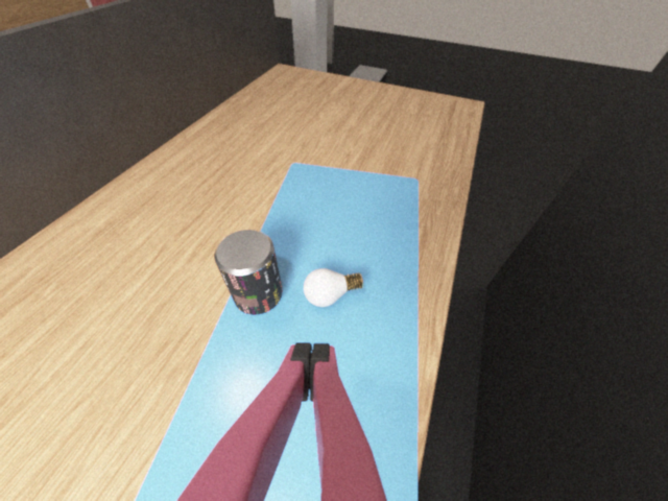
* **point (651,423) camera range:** 45.6 cm.
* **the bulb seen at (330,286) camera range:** 41.4 cm.
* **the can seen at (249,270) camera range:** 35.6 cm.
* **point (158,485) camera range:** 31.2 cm.
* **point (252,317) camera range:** 43.5 cm.
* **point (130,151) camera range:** 64.6 cm.
